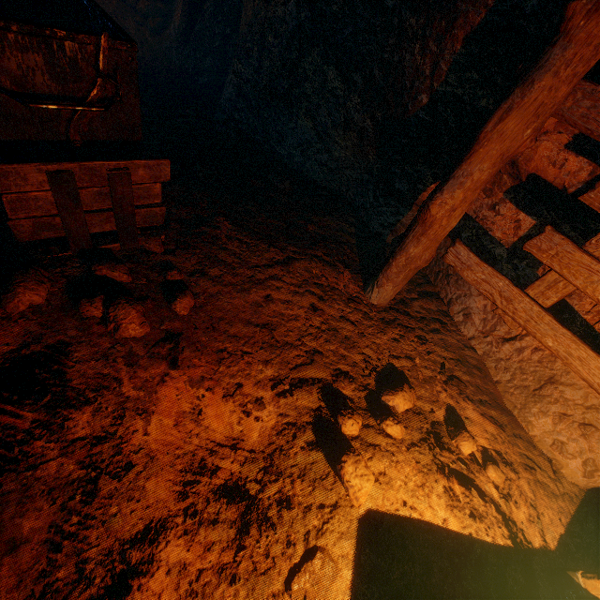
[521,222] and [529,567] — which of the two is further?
[521,222]

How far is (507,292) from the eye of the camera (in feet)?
9.00

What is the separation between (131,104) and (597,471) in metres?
4.95

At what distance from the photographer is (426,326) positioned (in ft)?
11.9

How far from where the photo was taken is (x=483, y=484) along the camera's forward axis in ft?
8.00

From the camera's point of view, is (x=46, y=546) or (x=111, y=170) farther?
(x=111, y=170)

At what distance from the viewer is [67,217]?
7.56ft

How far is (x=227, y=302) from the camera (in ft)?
9.43

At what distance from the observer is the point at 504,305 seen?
279 centimetres

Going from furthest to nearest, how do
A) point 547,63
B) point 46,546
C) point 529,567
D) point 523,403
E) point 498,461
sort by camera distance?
point 523,403
point 498,461
point 529,567
point 547,63
point 46,546

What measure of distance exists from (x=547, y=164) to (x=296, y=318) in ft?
8.89

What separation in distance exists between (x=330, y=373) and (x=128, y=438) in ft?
5.43

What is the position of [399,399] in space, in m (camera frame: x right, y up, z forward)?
(0.89, -0.89, 2.69)

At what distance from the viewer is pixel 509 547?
2139mm

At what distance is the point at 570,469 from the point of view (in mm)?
2754

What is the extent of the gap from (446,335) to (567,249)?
1.55 meters

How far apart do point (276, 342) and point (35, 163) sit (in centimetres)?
219

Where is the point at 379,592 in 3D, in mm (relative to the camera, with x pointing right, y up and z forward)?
(469, -1728, 1775)

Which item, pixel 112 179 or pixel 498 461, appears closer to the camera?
pixel 112 179

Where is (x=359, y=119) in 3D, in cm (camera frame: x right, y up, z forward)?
(81, 245, 407)

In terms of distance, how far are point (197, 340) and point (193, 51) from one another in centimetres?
518

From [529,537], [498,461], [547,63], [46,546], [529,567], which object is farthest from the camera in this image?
[498,461]

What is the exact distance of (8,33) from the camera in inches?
68.5
